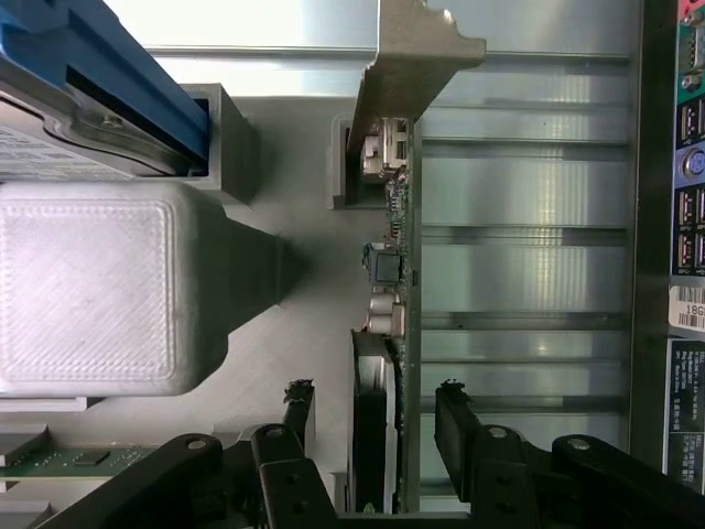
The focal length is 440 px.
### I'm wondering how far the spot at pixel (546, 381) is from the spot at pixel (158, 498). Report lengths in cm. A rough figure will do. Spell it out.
eighteen centimetres

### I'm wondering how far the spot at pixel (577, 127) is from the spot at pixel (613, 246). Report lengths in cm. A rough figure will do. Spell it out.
six centimetres

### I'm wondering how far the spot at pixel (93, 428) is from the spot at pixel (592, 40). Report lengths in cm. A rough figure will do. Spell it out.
twenty-nine centimetres

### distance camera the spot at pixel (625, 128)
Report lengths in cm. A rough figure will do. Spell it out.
twenty centimetres

